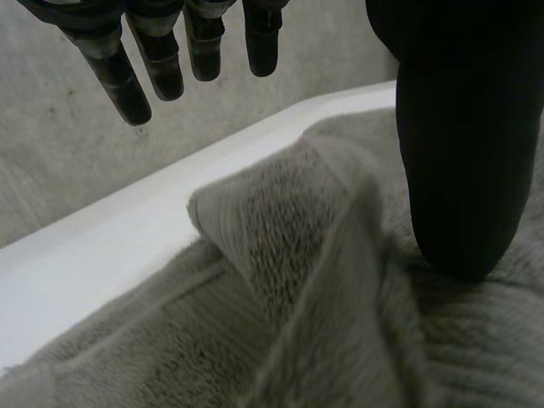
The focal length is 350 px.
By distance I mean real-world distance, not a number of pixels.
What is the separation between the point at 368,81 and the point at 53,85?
86.7cm

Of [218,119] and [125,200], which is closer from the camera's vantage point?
[125,200]

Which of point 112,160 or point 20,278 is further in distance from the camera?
point 112,160

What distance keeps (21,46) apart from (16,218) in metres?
0.25

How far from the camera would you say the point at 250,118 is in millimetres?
776

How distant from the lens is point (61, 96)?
0.53 metres

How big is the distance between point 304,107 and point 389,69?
53.8 cm

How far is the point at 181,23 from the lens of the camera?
2.133 ft

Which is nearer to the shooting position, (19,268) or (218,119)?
(19,268)

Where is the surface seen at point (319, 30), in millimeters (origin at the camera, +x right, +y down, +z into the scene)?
(124, -457, 910)

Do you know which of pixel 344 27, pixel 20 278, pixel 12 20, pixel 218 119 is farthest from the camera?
pixel 344 27

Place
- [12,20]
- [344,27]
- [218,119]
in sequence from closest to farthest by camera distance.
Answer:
[12,20], [218,119], [344,27]

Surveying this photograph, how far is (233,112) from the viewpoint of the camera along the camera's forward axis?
2.441ft

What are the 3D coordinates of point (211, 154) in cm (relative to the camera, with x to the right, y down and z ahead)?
(-10.9, -8.8, 62.8)

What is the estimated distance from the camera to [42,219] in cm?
52.3

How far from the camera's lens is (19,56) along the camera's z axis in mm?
493

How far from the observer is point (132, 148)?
0.61m

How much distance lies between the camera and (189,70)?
66.8cm

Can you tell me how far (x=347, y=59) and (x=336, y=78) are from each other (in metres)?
0.08

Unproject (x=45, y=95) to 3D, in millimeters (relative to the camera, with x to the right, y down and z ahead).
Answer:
(-337, -161, 517)

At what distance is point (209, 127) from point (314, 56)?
1.264 feet

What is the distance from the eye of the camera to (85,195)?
0.56 metres

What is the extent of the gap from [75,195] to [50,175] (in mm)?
46
